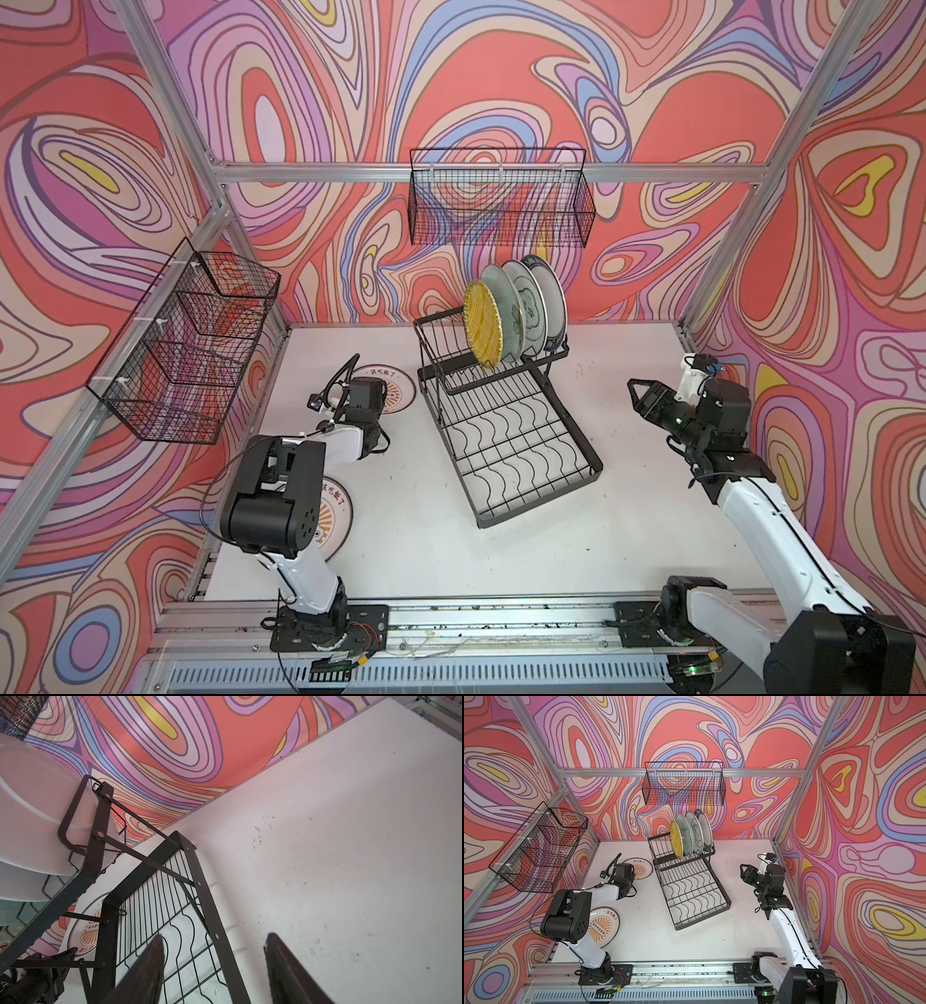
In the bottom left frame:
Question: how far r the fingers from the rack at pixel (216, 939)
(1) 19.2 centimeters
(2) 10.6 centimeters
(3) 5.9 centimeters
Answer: 1

